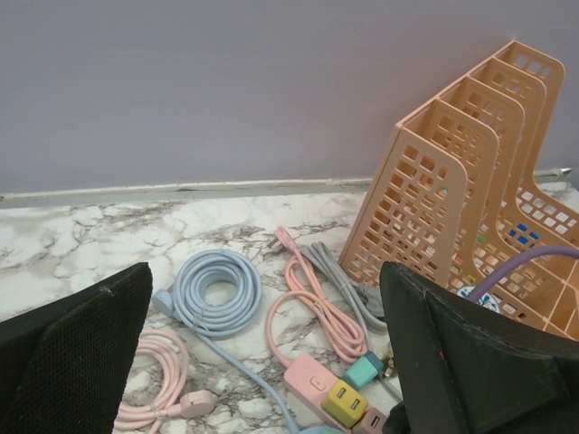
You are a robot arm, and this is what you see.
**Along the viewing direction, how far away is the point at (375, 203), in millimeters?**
The depth is 475 mm.

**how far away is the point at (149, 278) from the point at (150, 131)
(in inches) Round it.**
Around 19 in.

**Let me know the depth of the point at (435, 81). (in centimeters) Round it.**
It's about 61 cm away.

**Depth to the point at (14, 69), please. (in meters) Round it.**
Depth: 0.47 m.

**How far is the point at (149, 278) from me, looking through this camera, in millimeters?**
It's 148 mm away.

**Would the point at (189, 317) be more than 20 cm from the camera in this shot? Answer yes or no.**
yes

